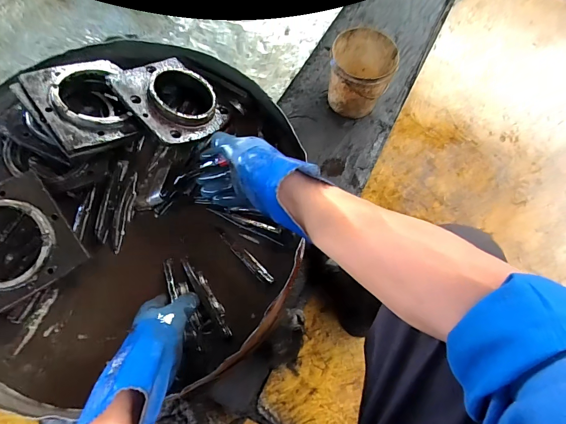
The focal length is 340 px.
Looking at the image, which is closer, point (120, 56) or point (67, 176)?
point (67, 176)

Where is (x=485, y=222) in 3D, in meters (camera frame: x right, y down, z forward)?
(0.576, 0.029, 0.979)

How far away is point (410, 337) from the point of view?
0.384 m

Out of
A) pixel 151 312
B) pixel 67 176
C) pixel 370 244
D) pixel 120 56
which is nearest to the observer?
pixel 370 244

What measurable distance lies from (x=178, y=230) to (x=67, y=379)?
254mm

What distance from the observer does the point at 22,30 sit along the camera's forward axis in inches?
42.27

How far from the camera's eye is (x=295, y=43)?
1067 millimetres

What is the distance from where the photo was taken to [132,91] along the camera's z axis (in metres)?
0.509

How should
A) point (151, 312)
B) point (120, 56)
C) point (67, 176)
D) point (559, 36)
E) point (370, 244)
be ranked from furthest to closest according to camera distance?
point (559, 36) > point (120, 56) > point (67, 176) > point (151, 312) > point (370, 244)

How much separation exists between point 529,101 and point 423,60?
34.5cm

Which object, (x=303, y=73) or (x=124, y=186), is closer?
(x=124, y=186)

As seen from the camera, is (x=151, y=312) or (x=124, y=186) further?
(x=124, y=186)

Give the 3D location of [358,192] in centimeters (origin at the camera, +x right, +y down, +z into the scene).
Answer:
(20.9, -5.4, 96.1)

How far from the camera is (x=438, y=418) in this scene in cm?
35.2

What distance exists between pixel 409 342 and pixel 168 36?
1.093 m

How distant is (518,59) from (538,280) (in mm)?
1156

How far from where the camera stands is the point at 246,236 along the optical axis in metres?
0.543

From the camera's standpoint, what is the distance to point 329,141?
3.280 ft

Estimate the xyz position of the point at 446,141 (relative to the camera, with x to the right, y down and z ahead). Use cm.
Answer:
(49.4, -21.5, 104.3)

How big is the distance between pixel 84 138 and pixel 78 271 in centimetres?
19.9

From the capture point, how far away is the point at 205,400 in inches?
31.48

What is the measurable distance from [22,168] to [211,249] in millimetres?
307

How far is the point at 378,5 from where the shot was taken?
3.630 ft
